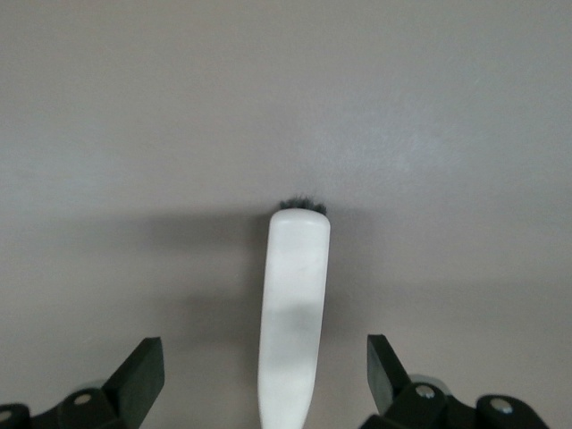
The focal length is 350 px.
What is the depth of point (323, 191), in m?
0.262
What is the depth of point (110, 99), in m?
0.266
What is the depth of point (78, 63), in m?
0.264
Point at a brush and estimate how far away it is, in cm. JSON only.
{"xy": [298, 234], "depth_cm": 21.1}
